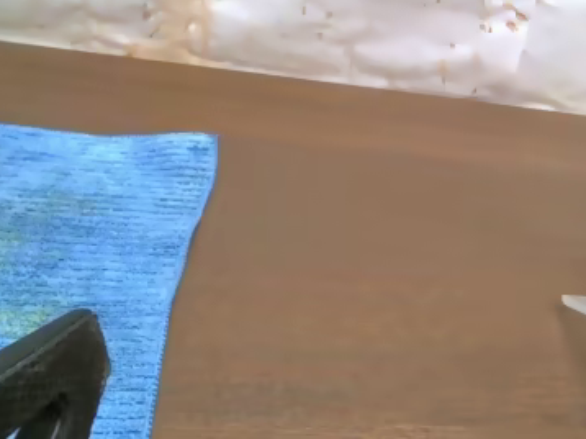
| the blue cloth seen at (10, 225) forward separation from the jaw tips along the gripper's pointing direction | 20 centimetres. |
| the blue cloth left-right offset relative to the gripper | 23 centimetres left. |
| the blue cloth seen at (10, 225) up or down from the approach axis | Down. |
